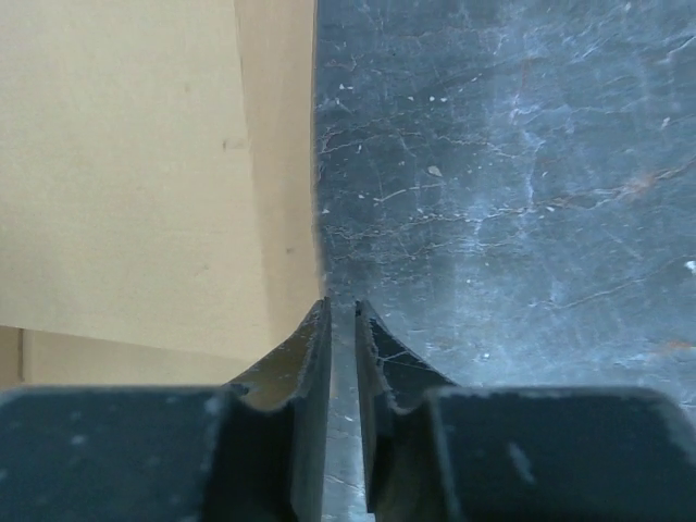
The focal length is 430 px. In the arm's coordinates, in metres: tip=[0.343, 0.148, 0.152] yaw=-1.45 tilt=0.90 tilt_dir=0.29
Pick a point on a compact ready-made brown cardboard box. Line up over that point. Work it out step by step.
Compact ready-made brown cardboard box: pixel (197, 171)
Going straight down, the gripper lands at: (388, 286)
Error right in the image ≈ -0.076 m
Error up in the image ≈ 0.059 m
Image right, in the arm's axes = (cos(yaw), sin(yaw)) = (cos(-1.45), sin(-1.45)) = (0.121, -0.993)
Image up, in the arm's axes = (-sin(yaw), cos(yaw)) = (0.993, 0.121)
Move = error right * image right + error up * image up = -0.076 * (0.121, -0.993) + 0.059 * (0.993, 0.121) = (0.049, 0.083) m
Target = tip + move = (0.343, 0.148) + (0.049, 0.083) = (0.392, 0.231) m
Distance to move = sqrt(0.049^2 + 0.083^2) = 0.096 m
Lined up before the move (within 0.02 m)? 0.096 >= 0.02, so no
